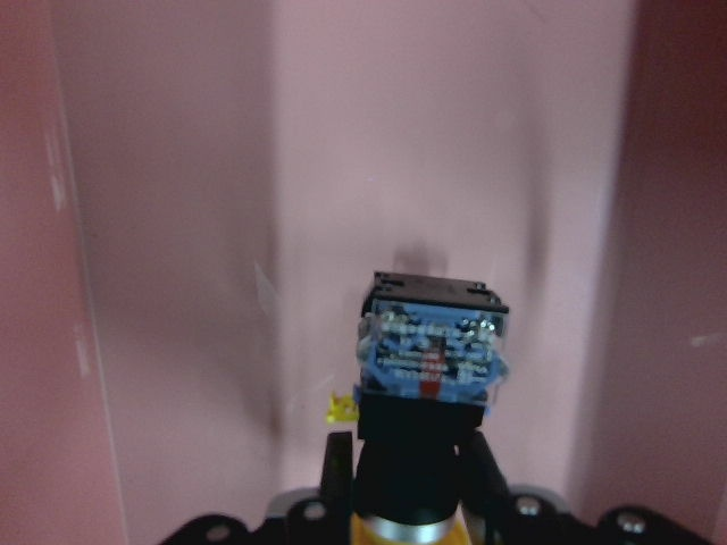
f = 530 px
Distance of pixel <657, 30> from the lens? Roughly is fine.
I'd say 6 inches.
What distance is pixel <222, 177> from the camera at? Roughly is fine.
Pixel <222, 177> sits about 6 inches away.
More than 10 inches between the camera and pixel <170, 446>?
no
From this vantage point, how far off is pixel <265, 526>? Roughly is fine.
Maybe 5 inches.
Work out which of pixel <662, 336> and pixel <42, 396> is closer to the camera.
Pixel <42, 396>.
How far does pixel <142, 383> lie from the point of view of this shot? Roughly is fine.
Its depth is about 7 inches.
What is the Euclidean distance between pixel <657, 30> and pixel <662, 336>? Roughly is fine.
About 4 inches.
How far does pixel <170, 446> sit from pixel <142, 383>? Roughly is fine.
About 1 inch.
